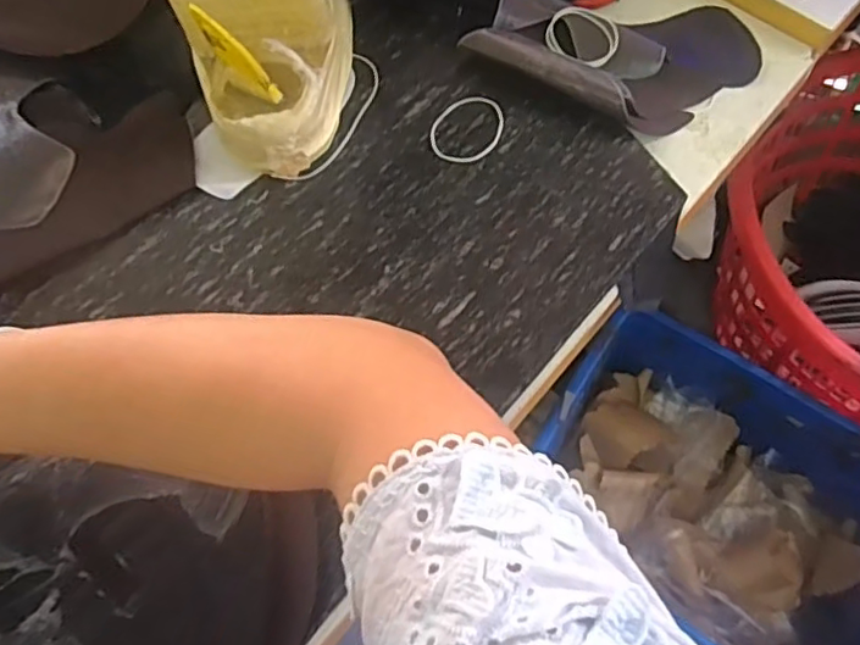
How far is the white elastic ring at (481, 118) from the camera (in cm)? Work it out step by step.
Opposite edges: (426, 133), (505, 133)
Real size ~ 5.8 cm
Size in the image = 505 - 426 = 79 px
Focal length ~ 700 px
Depth = focal length * real size / size in the image = 700 * 5.8 / 79 = 51.4 cm
